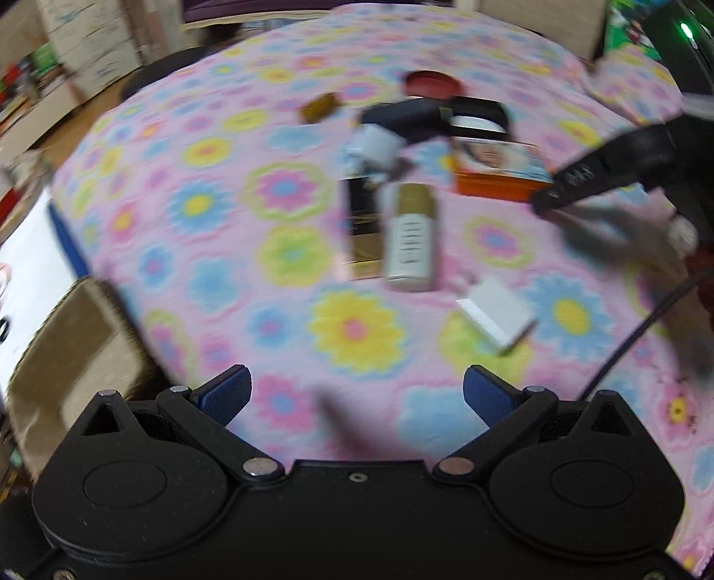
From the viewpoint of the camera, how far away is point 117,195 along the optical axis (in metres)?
0.297

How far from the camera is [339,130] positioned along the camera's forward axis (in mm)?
307

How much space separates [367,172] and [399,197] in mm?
44

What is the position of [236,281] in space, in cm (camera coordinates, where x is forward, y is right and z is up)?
(23.1, -9.1, 0.7)

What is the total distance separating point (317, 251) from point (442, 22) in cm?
66.4

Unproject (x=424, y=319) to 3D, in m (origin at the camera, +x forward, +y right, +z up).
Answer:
(0.205, 0.039, -0.017)

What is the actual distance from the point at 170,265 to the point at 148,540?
256mm

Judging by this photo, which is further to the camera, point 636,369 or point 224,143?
point 224,143

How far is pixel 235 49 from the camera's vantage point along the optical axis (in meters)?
0.527

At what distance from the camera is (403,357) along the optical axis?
0.195 m

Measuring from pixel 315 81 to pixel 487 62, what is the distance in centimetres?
26.9

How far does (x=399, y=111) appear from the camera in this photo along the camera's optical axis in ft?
0.903

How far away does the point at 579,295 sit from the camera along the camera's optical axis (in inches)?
7.84

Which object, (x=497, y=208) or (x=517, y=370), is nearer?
(x=517, y=370)

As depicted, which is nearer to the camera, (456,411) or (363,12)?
(456,411)

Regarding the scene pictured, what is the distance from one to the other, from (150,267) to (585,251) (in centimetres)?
36.4

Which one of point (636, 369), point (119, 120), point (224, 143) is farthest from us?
point (119, 120)

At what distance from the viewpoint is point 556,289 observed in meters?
0.203

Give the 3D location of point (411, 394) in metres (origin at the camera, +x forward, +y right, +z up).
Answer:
(0.185, 0.029, -0.060)

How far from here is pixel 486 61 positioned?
0.406 m

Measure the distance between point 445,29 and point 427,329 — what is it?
0.649 metres

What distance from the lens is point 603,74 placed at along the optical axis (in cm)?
42.0

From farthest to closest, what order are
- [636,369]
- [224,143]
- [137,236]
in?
[224,143]
[137,236]
[636,369]
